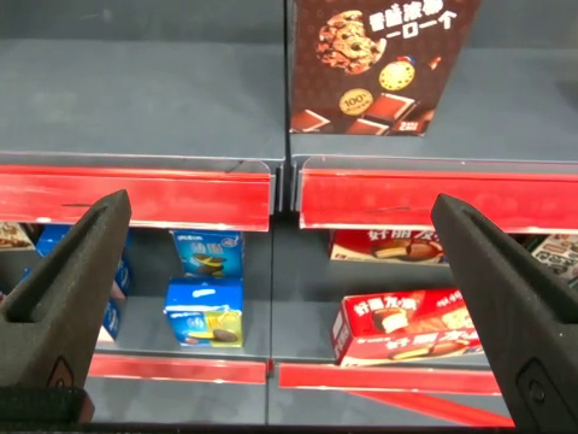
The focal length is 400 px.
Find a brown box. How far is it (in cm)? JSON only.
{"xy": [376, 46], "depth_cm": 21.6}
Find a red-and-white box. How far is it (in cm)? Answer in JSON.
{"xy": [393, 326], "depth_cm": 51.9}
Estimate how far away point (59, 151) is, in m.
0.262
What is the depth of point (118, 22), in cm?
36.7
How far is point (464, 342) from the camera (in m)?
0.563
